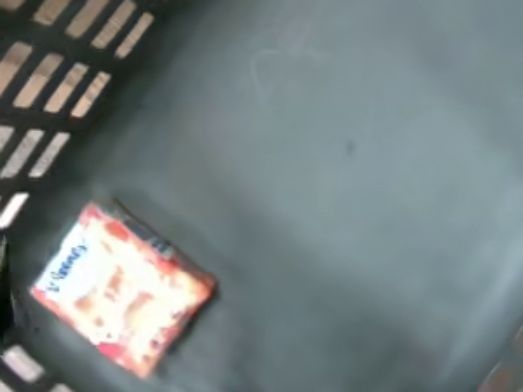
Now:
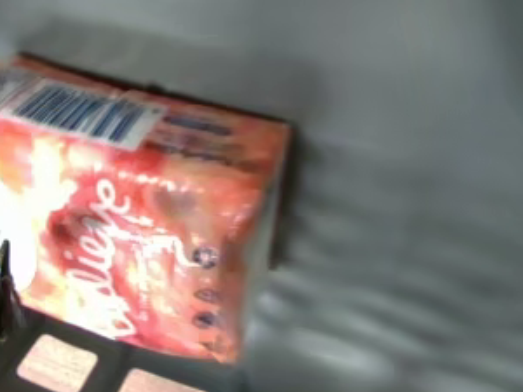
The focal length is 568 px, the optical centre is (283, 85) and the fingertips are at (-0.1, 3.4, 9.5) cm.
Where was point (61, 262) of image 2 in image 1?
[104, 294]
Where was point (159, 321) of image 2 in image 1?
[131, 338]
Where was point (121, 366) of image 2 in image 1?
[53, 380]
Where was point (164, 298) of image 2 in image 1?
[144, 327]
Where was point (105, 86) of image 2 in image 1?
[150, 230]
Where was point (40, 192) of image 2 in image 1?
[119, 259]
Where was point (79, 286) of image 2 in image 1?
[104, 309]
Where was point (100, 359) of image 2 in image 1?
[45, 373]
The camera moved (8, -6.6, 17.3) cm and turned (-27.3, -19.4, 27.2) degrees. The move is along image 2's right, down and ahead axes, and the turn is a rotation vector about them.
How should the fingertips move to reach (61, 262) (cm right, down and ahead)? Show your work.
Match in image 1: (104, 294)
Lens distortion: small
Corrected for the turn = (104, 294) rotated by (27.3, 19.4, -27.2) degrees = (346, 29)
Parallax in x = 346 - 61 = 285 px
Pixels from centre = 346 - 283 = 63 px
Depth = (focal length * move right - pixels from centre * move ahead) / parallax = (568 * 8 - 63 * 17.3) / 285 = (4544 - 1089.9) / 285 = 3454.1 / 285 = 12.1 cm
Right of the camera = (x - centre x) * depth / focal length = (61 - 283) * 12.1 / 568 = -4.7 cm
Down from the camera = (y - centre y) * depth / focal length = (262 - 85) * 12.1 / 568 = 3.8 cm
From the fingertips = (right, down, depth) - fingertips = (-4.7, 3.8, 12.1) - (-0.1, 3.4, 9.5) = (-4.6, 0.4, 2.6) cm
Between the fingers? no
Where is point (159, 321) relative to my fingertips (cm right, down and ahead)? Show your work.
Match in image 1: (131, 338)
Lens distortion: small
Corrected for the turn = (131, 338) rotated by (27.3, 19.4, -27.2) degrees = (387, 52)
Parallax in y = 52 - 321 = -269 px
Pixels from centre = 52 - 85 = -33 px
Depth = (focal length * move down - pixels from centre * move ahead) / parallax = (568 * (-6.6) - (-33) * 17.3) / (-269) = (-3748.8 - (-570.9)) / (-269) = -3177.9 / (-269) = 11.8 cm
Right of the camera = (x - centre x) * depth / focal length = (159 - 283) * 11.8 / 568 = -2.6 cm
Down from the camera = (y - centre y) * depth / focal length = (321 - 85) * 11.8 / 568 = 4.9 cm
From the fingertips = (right, down, depth) - fingertips = (-2.6, 4.9, 11.8) - (-0.1, 3.4, 9.5) = (-2.5, 1.5, 2.3) cm
Between the fingers? no
